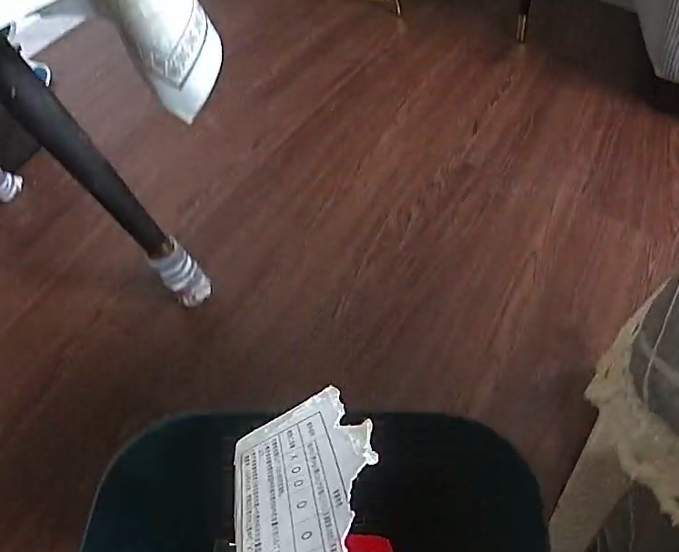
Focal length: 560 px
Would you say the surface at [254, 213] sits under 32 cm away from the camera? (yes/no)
No
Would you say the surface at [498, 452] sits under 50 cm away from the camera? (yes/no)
Yes
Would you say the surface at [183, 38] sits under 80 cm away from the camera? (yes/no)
Yes
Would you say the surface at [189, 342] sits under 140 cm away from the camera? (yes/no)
Yes
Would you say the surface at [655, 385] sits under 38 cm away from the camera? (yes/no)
Yes
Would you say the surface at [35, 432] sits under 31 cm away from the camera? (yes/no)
No
